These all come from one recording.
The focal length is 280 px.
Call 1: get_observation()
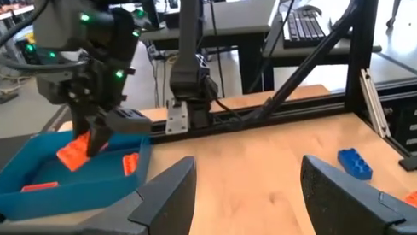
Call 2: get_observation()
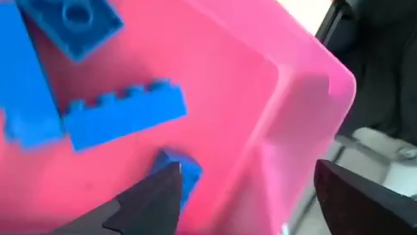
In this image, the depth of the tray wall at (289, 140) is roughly 232 mm.
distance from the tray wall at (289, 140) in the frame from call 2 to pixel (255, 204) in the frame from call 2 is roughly 64 mm
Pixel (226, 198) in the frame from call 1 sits 458 mm from the camera.
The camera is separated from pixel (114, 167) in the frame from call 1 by 571 mm.
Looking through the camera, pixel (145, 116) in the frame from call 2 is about 162 mm away.
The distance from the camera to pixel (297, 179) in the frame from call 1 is 471 mm.
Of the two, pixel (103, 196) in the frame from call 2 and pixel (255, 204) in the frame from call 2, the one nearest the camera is pixel (103, 196) in the frame from call 2.
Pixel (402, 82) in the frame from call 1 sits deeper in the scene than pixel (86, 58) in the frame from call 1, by 331 mm.
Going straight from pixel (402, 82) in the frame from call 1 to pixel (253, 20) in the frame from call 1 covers 477 mm.
